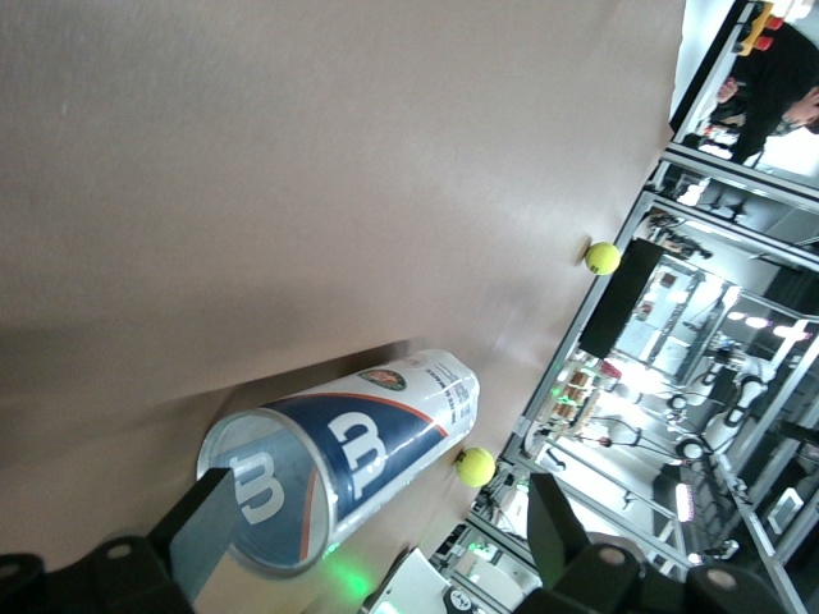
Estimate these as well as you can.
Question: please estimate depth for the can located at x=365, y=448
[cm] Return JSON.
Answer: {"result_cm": 22.7}

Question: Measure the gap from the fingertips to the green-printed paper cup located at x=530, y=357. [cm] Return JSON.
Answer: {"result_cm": null}

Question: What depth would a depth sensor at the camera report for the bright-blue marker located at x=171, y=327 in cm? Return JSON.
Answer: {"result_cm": null}

